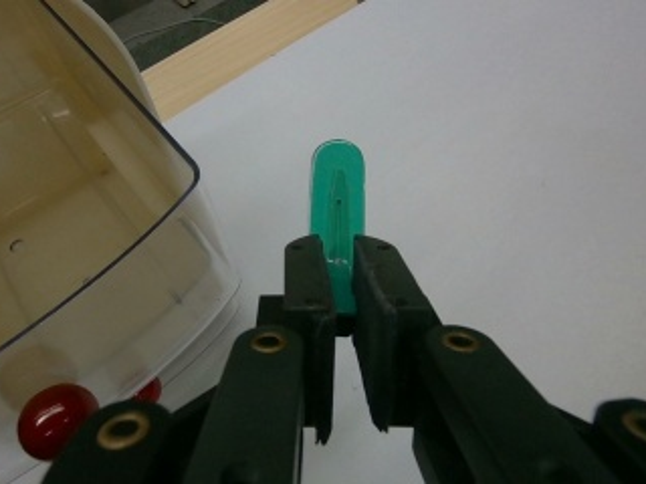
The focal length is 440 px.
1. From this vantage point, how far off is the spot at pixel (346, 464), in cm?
22.0 centimetres
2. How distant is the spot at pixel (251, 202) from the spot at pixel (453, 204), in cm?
13.7 centimetres
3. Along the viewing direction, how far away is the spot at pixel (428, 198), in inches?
11.9 inches
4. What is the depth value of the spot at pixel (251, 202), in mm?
303 millimetres
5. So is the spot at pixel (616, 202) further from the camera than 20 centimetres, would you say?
Yes
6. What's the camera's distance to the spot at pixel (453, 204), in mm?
298 millimetres
